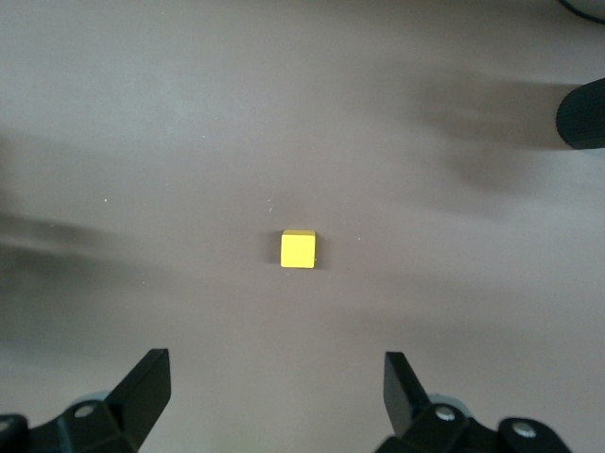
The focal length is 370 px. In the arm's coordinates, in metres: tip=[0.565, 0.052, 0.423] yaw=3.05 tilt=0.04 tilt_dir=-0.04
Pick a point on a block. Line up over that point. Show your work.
Block: at (298, 248)
Spot straight below the gripper: (304, 238)
Gap right in the picture ≈ -0.010 m
Gap up in the picture ≈ -0.015 m
Picture right, in the arm's axes = (cos(yaw), sin(yaw)) = (cos(3.05), sin(3.05)) = (-0.996, 0.091)
Picture up, in the arm's axes = (-sin(yaw), cos(yaw)) = (-0.091, -0.996)
Move = gap right × picture right + gap up × picture up = -0.010 × (-0.996, 0.091) + (-0.015) × (-0.091, -0.996) = (0.011, 0.014) m
New position = tip + move = (0.565, 0.052) + (0.011, 0.014) = (0.576, 0.066) m
Distance to move = √(0.011² + 0.014²) = 0.018 m
Already lined up (within 0.02 m)? 0.018 < 0.02, so yes
